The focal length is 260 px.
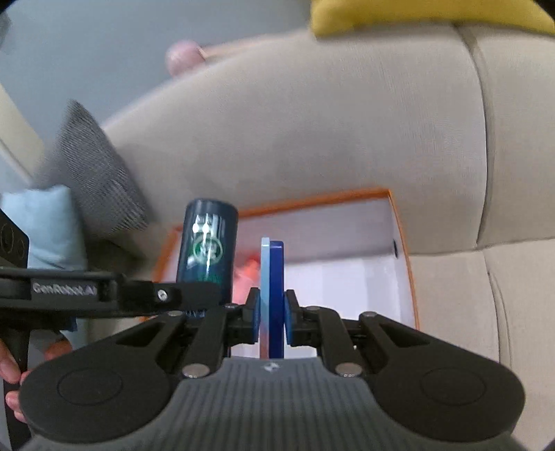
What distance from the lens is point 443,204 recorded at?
1.005 feet

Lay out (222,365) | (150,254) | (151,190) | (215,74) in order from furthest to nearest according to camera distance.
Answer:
(150,254)
(151,190)
(215,74)
(222,365)

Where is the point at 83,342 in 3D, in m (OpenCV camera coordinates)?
(-0.419, 0.226, 0.403)

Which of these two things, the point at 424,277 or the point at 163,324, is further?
the point at 424,277

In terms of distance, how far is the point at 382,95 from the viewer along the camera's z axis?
25.4 centimetres

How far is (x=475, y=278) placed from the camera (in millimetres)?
271

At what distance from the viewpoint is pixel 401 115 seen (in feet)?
0.851

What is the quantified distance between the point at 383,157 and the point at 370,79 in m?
0.098

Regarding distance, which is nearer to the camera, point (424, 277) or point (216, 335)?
point (216, 335)

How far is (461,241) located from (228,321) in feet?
1.248

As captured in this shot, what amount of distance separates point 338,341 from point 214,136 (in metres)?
0.334

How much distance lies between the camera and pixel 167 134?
1.173ft

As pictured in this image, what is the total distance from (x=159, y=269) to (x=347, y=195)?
0.275 meters

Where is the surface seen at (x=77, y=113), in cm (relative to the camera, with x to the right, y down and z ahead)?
(-34.9, -21.1, 30.9)

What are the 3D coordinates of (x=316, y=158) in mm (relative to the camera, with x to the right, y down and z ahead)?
(46, -98, 318)

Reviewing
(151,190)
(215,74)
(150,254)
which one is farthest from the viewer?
(150,254)

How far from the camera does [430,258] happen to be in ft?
1.083

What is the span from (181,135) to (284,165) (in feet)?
0.544

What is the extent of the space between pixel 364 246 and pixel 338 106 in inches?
7.30

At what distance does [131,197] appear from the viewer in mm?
414

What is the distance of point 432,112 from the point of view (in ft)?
0.807

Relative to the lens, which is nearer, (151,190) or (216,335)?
(216,335)

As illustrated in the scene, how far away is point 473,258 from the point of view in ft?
0.959
